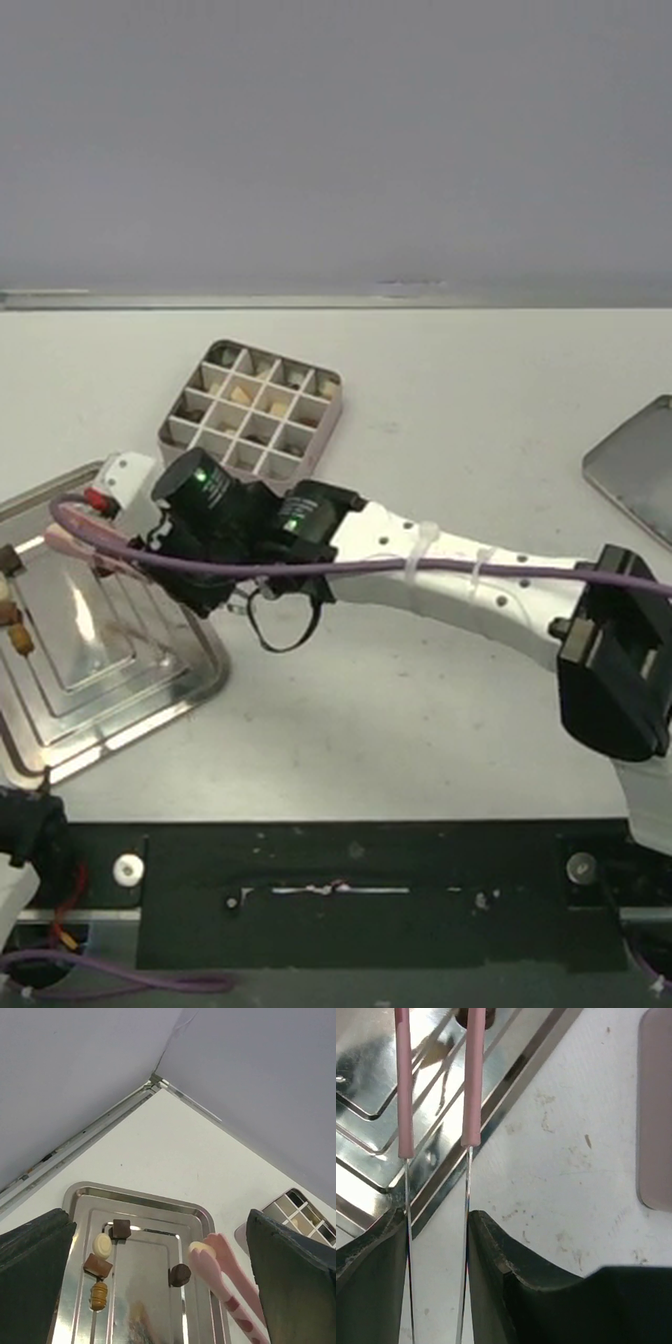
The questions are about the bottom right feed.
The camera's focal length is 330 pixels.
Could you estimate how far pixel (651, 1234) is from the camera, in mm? 330 millimeters.
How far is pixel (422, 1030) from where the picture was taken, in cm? 26.3 centimeters.
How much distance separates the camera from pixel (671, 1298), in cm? 3.6 centimeters.
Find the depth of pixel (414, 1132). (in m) 0.268 meters.
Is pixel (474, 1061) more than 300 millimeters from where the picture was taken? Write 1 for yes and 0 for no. 0
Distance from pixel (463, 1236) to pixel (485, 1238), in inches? 0.3 inches.
